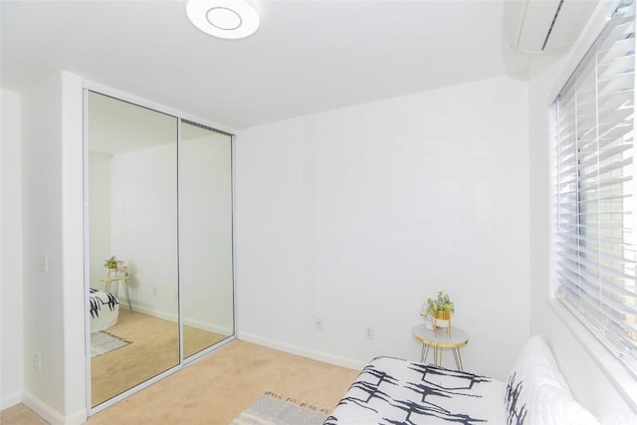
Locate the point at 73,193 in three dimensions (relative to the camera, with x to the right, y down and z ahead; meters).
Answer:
(-1.72, -0.13, 2.15)

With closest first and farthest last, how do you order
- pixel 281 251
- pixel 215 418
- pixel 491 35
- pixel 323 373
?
pixel 491 35, pixel 215 418, pixel 323 373, pixel 281 251

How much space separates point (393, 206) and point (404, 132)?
634 millimetres

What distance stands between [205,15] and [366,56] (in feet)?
3.24

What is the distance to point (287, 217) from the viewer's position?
3.22 m

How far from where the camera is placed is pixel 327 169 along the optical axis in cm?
298

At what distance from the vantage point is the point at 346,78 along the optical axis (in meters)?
2.27

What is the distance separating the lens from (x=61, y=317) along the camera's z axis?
2.11 metres

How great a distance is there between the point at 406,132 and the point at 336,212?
95 cm

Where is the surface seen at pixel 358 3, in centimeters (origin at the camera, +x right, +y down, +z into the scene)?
(19, -101, 147)

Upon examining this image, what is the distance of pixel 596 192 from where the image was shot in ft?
4.19

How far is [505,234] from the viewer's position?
2250mm

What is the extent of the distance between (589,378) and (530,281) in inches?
47.6

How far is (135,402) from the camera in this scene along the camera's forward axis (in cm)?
237

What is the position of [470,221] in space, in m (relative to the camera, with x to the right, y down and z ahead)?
(1.17, 0.07, 2.37)

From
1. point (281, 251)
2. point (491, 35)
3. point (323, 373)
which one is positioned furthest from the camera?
point (281, 251)

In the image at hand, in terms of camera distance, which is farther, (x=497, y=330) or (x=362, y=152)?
(x=362, y=152)

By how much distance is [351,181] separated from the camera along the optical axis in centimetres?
285

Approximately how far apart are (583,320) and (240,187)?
313cm

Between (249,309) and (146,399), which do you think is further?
(249,309)

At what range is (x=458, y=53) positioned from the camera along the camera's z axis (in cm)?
194

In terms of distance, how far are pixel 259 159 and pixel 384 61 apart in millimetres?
1811

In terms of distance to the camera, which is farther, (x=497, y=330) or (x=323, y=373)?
(x=323, y=373)
